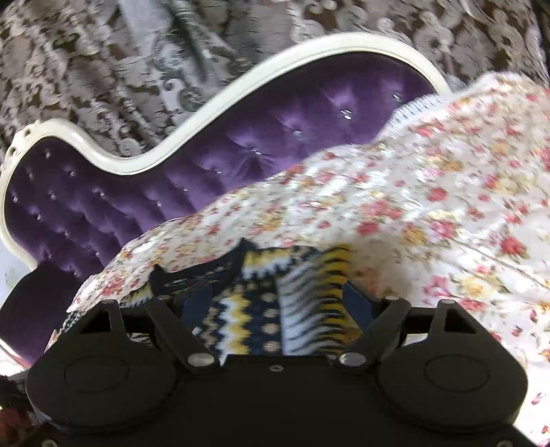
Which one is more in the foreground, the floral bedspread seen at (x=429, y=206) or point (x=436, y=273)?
point (x=436, y=273)

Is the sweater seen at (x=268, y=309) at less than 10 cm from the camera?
No.

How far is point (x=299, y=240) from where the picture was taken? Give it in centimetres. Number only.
28.2

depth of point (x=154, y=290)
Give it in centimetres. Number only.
33.7

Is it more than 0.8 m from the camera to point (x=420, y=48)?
No.

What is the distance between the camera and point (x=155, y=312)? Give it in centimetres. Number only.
8.0

